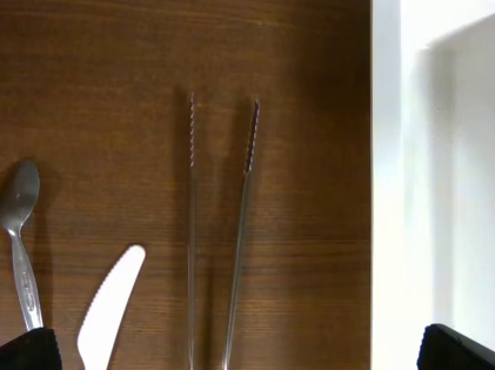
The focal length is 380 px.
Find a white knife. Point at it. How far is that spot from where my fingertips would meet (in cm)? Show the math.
Where the fingertips would meet: pixel (238, 347), depth ≈ 9.5 cm
White knife: pixel (104, 317), depth ≈ 23.8 cm
Ahead = object depth - fingertip depth = 23.8 - 9.5 = 14.3 cm
Right of the fingertips ≈ -8.5 cm
Down from the fingertips ≈ 3.2 cm
Total distance = sqrt(ahead^2 + right^2 + down^2) = sqrt(14.3^2 + (-8.5)^2 + 3.2^2) = 16.9 cm
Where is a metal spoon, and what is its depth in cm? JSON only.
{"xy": [18, 199], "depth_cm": 23.3}
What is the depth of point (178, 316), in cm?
24.2
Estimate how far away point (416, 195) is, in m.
0.257
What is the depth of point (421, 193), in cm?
25.7
